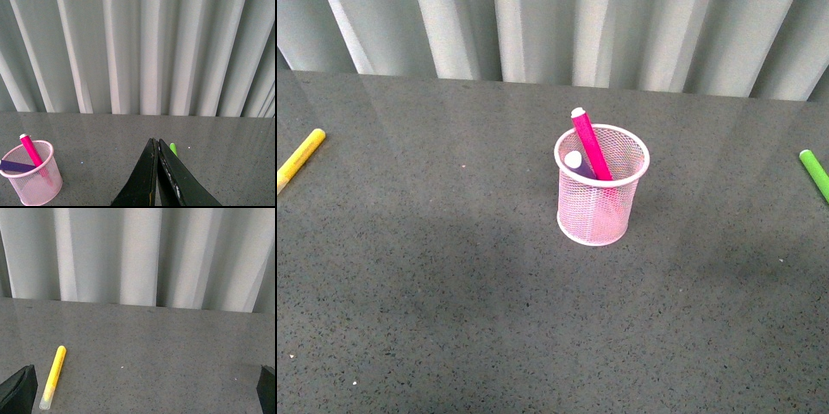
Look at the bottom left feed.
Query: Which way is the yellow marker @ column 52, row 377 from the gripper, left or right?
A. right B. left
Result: B
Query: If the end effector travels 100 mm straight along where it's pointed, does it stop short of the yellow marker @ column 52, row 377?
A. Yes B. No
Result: A
